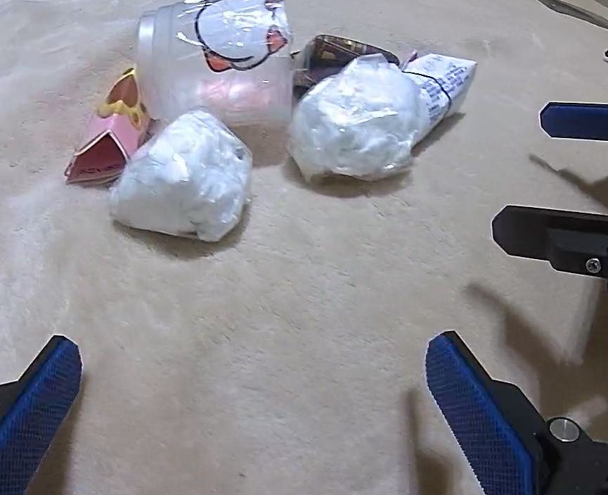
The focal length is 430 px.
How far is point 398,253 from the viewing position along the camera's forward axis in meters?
0.17

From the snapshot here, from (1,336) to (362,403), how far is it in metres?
0.13

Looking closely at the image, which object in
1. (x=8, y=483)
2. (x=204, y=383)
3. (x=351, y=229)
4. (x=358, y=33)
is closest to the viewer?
(x=8, y=483)

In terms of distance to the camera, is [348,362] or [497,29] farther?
[497,29]

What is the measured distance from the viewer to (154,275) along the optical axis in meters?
0.15

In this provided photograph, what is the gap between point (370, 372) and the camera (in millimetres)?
139

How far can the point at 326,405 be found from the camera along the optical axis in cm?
13.1

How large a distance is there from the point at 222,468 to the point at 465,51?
337 mm

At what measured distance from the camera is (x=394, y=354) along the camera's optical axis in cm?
14.4

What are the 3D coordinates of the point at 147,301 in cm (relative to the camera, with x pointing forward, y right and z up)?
(14.5, -5.4, -1.9)

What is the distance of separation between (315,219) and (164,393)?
93 millimetres

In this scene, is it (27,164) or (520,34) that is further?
(520,34)

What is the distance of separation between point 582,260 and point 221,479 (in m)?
0.12

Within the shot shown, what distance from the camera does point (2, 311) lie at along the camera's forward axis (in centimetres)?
13.0

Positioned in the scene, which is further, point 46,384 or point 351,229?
point 351,229

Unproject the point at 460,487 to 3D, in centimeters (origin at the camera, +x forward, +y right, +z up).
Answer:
(12.2, 5.3, -7.9)

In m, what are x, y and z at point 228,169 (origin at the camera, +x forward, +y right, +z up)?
(0.160, -0.028, 0.029)

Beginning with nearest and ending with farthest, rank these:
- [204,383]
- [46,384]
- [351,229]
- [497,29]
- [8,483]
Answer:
[8,483] < [46,384] < [204,383] < [351,229] < [497,29]

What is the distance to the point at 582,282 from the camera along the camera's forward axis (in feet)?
0.57

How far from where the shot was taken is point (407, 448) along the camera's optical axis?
12.7 cm

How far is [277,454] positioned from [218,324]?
0.158 feet

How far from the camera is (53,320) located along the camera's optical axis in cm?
13.2

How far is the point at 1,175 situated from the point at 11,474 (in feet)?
0.55
